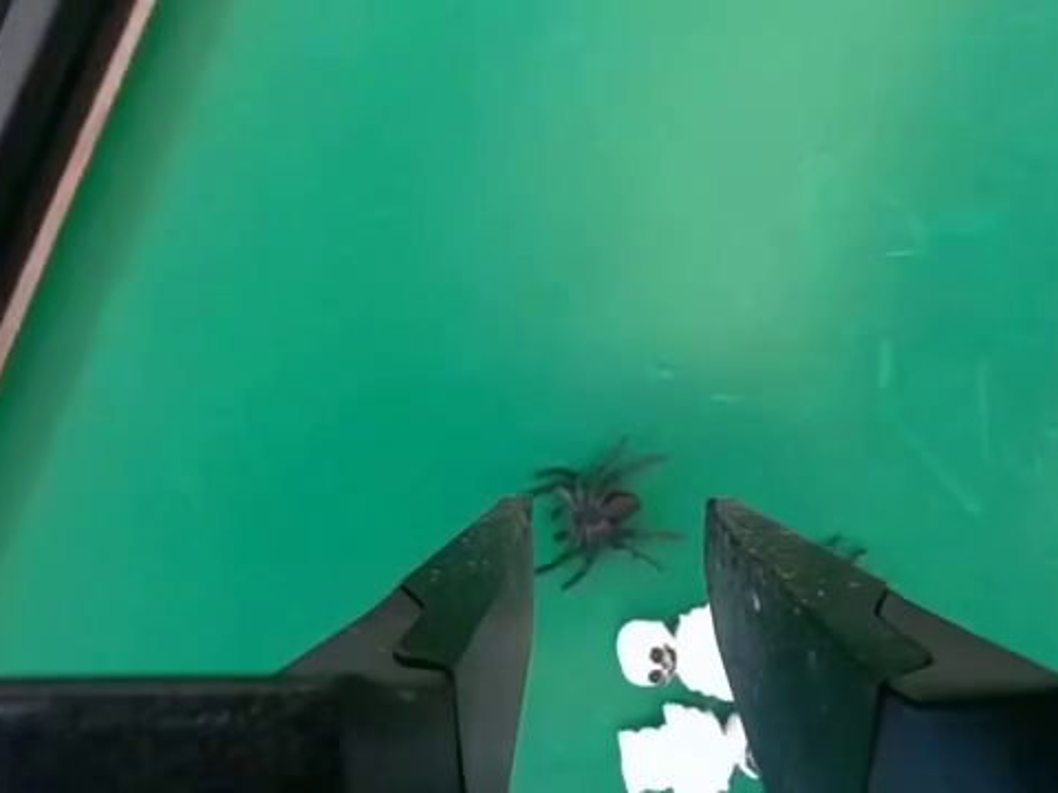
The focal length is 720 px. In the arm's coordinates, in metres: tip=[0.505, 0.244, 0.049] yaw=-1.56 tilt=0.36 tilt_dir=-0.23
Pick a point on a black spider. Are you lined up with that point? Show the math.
Black spider: at (596, 518)
Where the gripper would land: (588, 493)
Offset right in the picture ≈ 0.002 m
Offset up in the picture ≈ -0.005 m
Picture right, in the arm's axes = (cos(yaw), sin(yaw)) = (cos(-1.56), sin(-1.56)) = (0.011, -1.000)
Picture up, in the arm's axes = (-sin(yaw), cos(yaw)) = (1.000, 0.011)
Move = offset right * picture right + offset up * picture up = 0.002 * (0.011, -1.000) + (-0.005) * (1.000, 0.011) = (-0.005, -0.002) m
Goal = tip + move = (0.505, 0.244) + (-0.005, -0.002) = (0.500, 0.242) m
Length of the move = sqrt((-0.005)^2 + (-0.002)^2) = 0.005 m
Lined up (within 0.02 m)? 0.005 < 0.02, so yes
